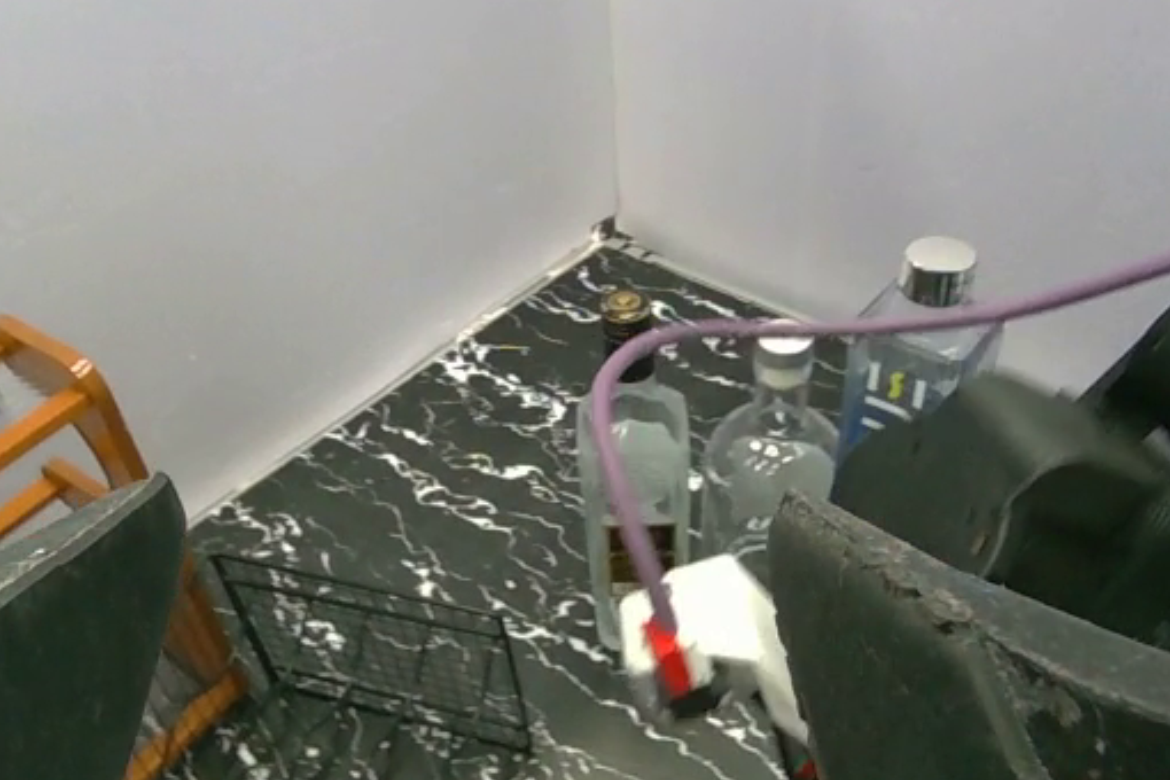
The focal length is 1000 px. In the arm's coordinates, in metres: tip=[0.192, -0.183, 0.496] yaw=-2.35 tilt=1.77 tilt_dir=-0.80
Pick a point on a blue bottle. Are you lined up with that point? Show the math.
Blue bottle: at (909, 368)
Spot straight below the gripper: below the image
Error right in the image: about 0.196 m
Error up in the image: about 0.292 m
Image right, in the arm's axes = (cos(yaw), sin(yaw)) = (cos(-2.35), sin(-2.35)) = (-0.703, -0.711)
Image up, in the arm's axes = (-sin(yaw), cos(yaw)) = (0.711, -0.703)
Move = error right * image right + error up * image up = 0.196 * (-0.703, -0.711) + 0.292 * (0.711, -0.703) = (0.070, -0.345) m
Goal = tip + move = (0.192, -0.183) + (0.070, -0.345) = (0.262, -0.528) m
Distance to move = sqrt(0.070^2 + (-0.345)^2) = 0.352 m
Lined up (within 0.02 m)? 0.352 >= 0.02, so no
